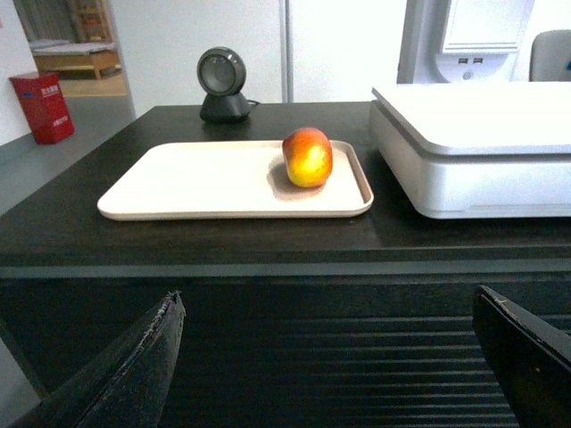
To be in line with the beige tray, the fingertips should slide 9.6 centimetres to the left.
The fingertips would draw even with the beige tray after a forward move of 36.0 centimetres.
